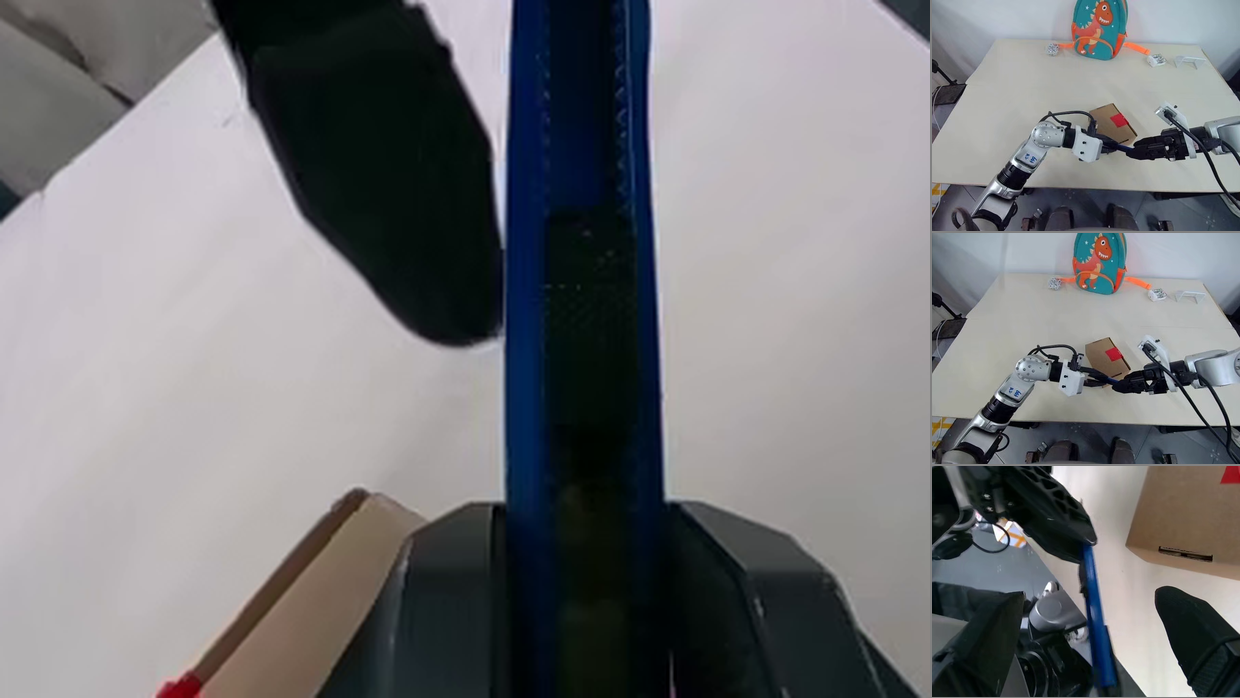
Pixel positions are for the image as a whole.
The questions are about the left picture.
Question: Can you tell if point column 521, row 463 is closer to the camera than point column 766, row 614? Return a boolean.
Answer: False

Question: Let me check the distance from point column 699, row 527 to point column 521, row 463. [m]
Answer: approx 0.016m

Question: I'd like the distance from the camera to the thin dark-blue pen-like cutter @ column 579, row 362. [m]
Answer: Somewhere near 0.095m.

